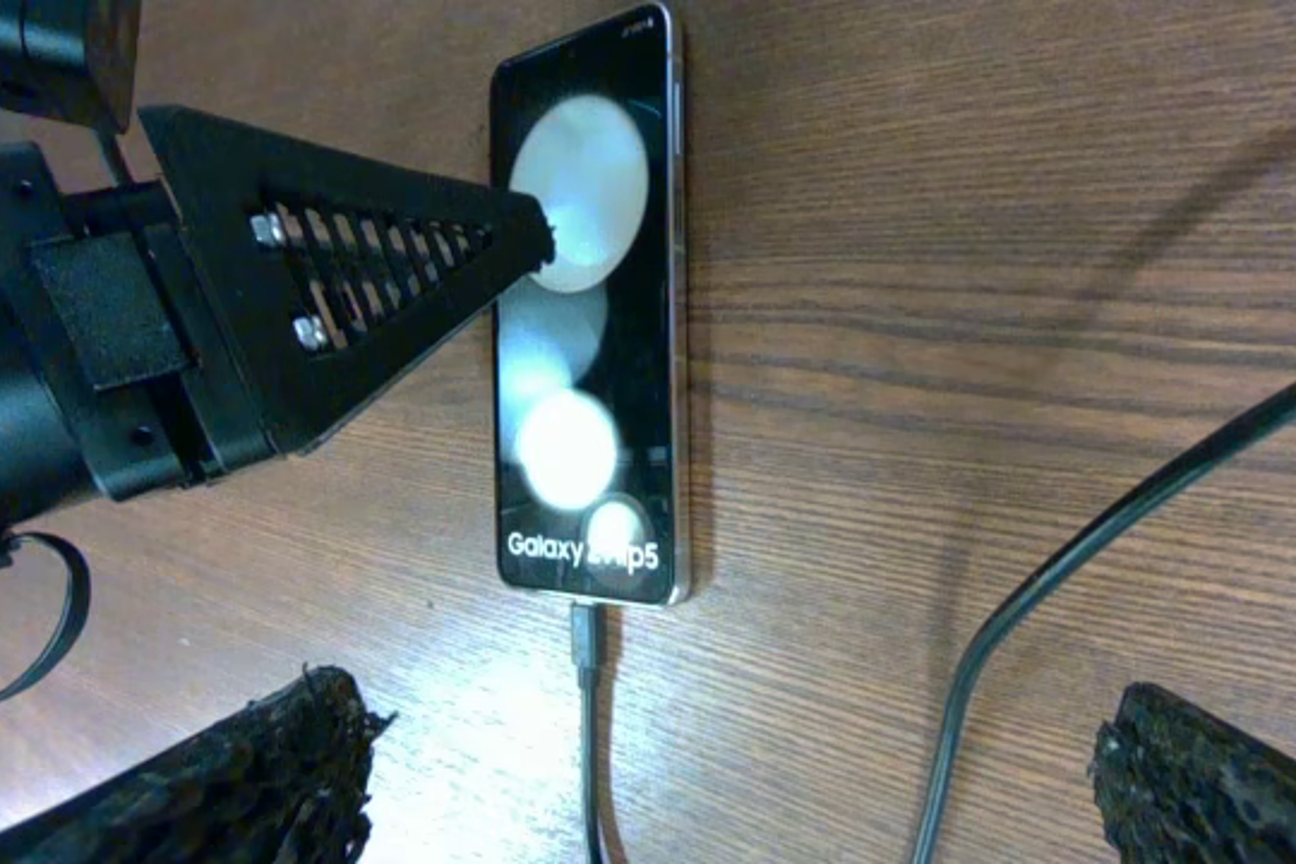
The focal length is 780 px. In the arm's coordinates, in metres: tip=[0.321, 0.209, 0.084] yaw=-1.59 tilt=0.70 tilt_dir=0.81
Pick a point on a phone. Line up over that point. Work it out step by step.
Phone: at (594, 543)
Going straight down, the gripper lands at: (963, 594)
Gap right in the picture ≈ -0.103 m
Gap up in the picture ≈ 0.005 m
Picture right, in the arm's axes = (cos(yaw), sin(yaw)) = (cos(-1.59), sin(-1.59)) = (-0.019, -1.000)
Picture up, in the arm's axes = (-sin(yaw), cos(yaw)) = (1.000, -0.019)
Move = gap right × picture right + gap up × picture up = -0.103 × (-0.019, -1.000) + 0.005 × (1.000, -0.019) = (0.007, 0.103) m
Goal = tip + move = (0.321, 0.209) + (0.007, 0.103) = (0.328, 0.312) m
Distance to move = √(0.007² + 0.103²) = 0.103 m
Lined up already (within 0.02 m)? 0.103 ≥ 0.02, so no
